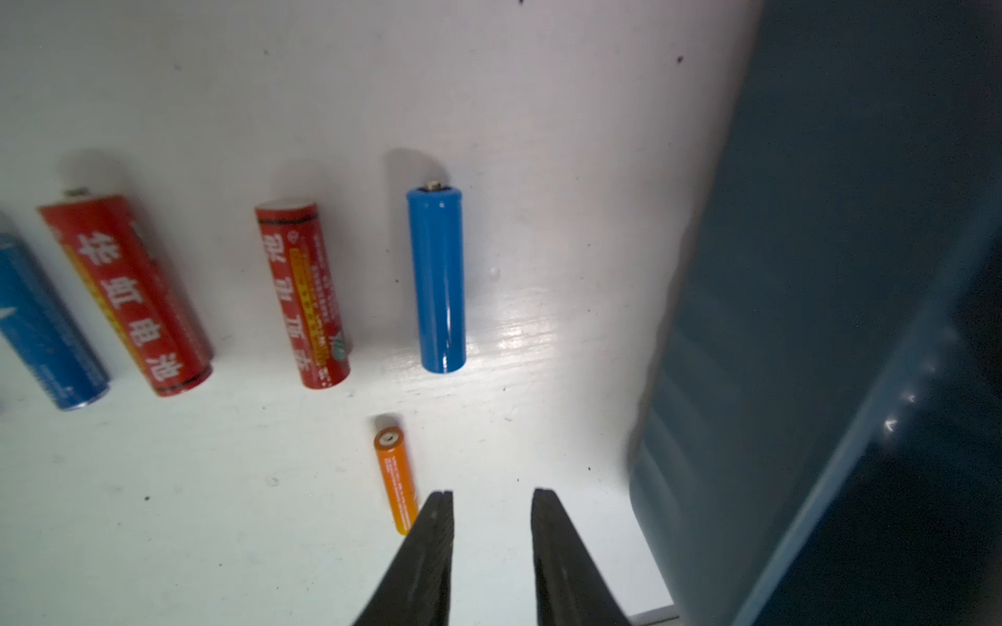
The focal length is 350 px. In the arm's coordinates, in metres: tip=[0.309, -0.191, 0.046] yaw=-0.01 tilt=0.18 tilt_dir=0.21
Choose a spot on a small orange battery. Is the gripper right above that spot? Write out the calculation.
Small orange battery: pixel (391, 450)
Going straight down, the gripper lands at: (479, 413)
Gap right in the picture: about -0.030 m
Gap up in the picture: about -0.003 m
Picture right, in the arm's axes = (cos(yaw), sin(yaw)) = (cos(-0.01), sin(-0.01)) = (1.000, -0.010)
Picture up, in the arm's axes = (-sin(yaw), cos(yaw)) = (0.010, 1.000)
Move = gap right * picture right + gap up * picture up = -0.030 * (1.000, -0.010) + (-0.003) * (0.010, 1.000) = (-0.030, -0.003) m
Goal = tip + move = (0.309, -0.191) + (-0.030, -0.003) = (0.279, -0.194) m
Distance to move = sqrt((-0.030)^2 + (-0.003)^2) = 0.030 m
Lined up (within 0.02 m)? 0.030 >= 0.02, so no
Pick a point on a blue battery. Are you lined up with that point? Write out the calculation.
Blue battery: pixel (433, 201)
Going straight down, the gripper lands at: (479, 413)
Gap right in the picture: about -0.011 m
Gap up in the picture: about 0.073 m
Picture right, in the arm's axes = (cos(yaw), sin(yaw)) = (cos(-0.01), sin(-0.01)) = (1.000, -0.010)
Picture up, in the arm's axes = (-sin(yaw), cos(yaw)) = (0.010, 1.000)
Move = gap right * picture right + gap up * picture up = -0.011 * (1.000, -0.010) + 0.073 * (0.010, 1.000) = (-0.010, 0.073) m
Goal = tip + move = (0.309, -0.191) + (-0.010, 0.073) = (0.299, -0.118) m
Distance to move = sqrt((-0.010)^2 + 0.073^2) = 0.074 m
Lined up (within 0.02 m)? 0.074 >= 0.02, so no
